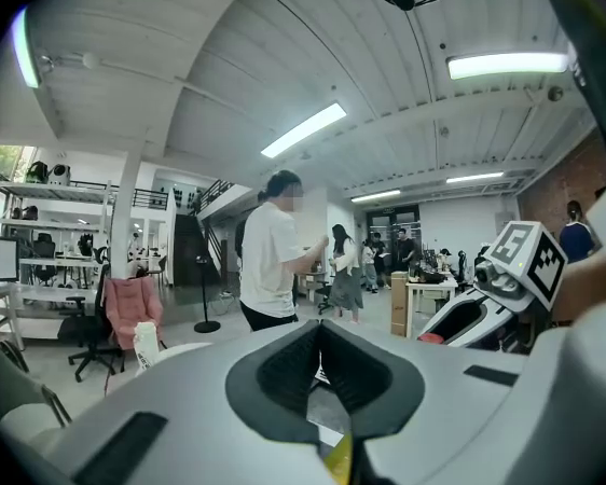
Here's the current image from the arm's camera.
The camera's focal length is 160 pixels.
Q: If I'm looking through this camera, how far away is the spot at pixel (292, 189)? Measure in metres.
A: Close to 0.96 m.
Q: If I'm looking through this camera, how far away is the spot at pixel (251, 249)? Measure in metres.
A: Close to 0.88 m.
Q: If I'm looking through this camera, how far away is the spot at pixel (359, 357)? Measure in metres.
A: Close to 0.07 m.
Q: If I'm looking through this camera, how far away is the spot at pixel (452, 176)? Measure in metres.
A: Close to 2.49 m.
